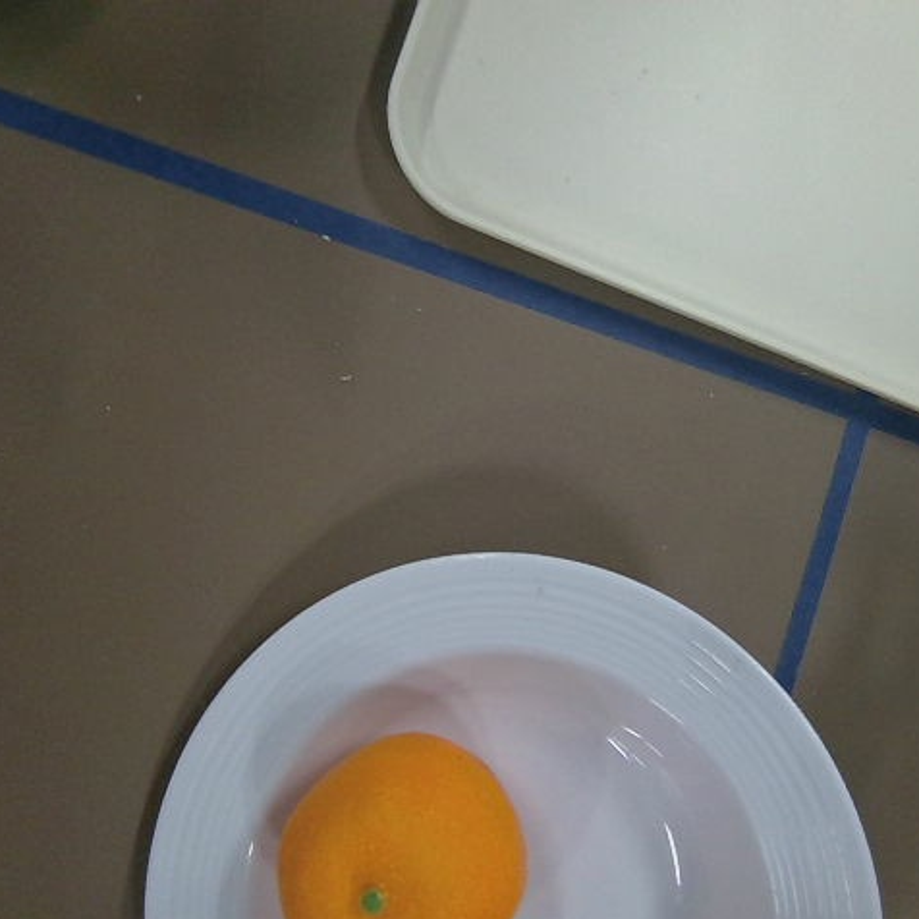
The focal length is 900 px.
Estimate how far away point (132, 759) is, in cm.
29.0
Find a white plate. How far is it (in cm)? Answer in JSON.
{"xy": [678, 796], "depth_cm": 32.8}
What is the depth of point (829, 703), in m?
0.35
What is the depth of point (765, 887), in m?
0.34
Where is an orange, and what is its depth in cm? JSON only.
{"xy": [404, 838], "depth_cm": 26.8}
